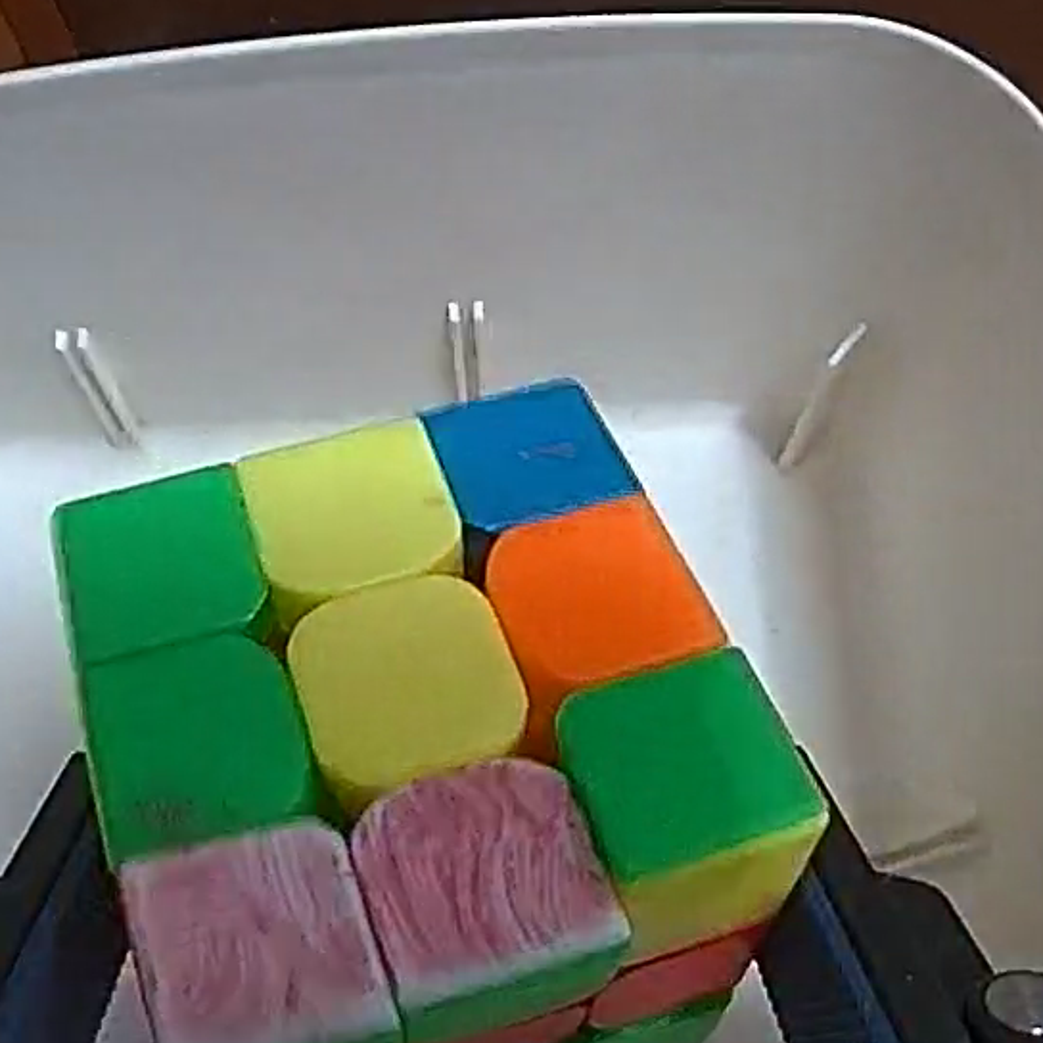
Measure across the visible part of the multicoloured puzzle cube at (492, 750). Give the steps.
True size: about 5.4 cm
Opposite edges: (107, 845), (760, 685)
Apparent size = sqrt((760 - 107)^2 + (845 - 685)^2) = 672 px
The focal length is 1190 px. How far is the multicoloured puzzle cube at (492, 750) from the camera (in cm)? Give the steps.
Distance from the camera = focal length * true size / apparent size = 1190 * 5.4 / 672 = 9.6 cm
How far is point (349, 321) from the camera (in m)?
0.168
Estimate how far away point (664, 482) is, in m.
0.190
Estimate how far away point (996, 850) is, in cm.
12.5
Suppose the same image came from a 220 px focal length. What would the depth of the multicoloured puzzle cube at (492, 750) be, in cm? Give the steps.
Distance from the camera = focal length * true size / apparent size = 220 * 5.4 / 672 = 1.8 cm
